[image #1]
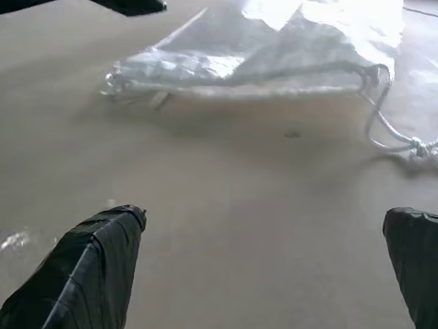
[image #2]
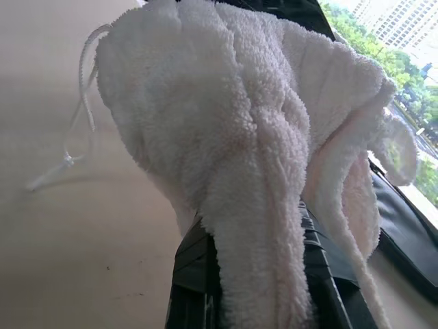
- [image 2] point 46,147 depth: 0.19 m
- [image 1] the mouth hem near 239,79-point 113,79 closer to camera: the mouth hem near 239,79
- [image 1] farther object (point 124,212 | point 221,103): point 221,103
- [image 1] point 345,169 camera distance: 0.18 m
